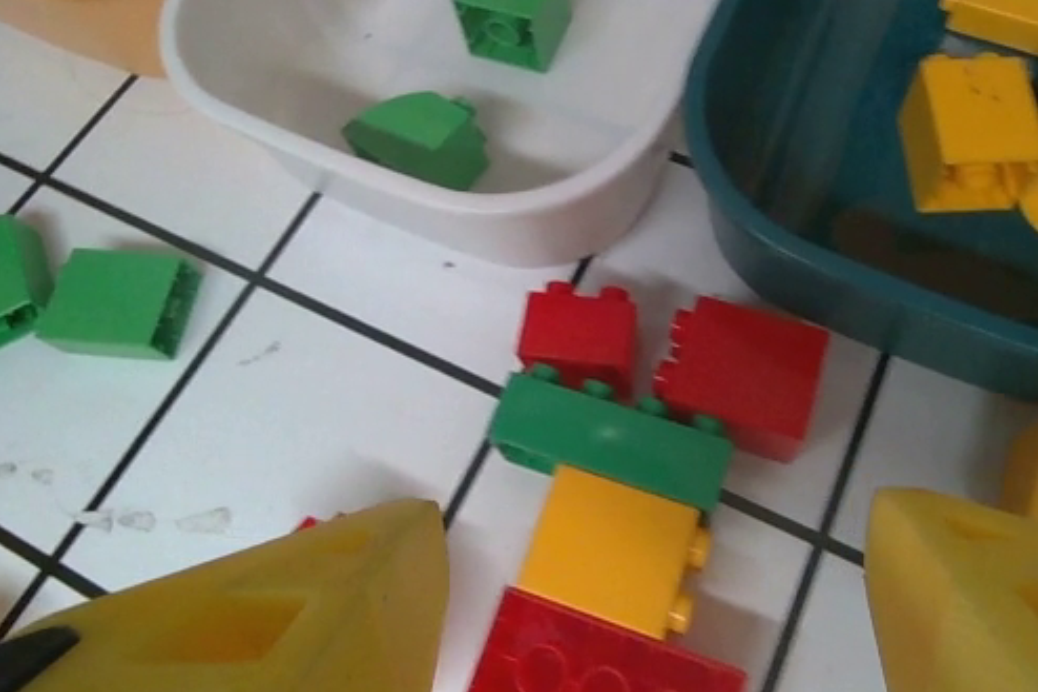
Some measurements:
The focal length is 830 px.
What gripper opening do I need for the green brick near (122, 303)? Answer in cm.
~4.2 cm
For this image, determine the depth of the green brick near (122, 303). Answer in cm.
~26.0 cm
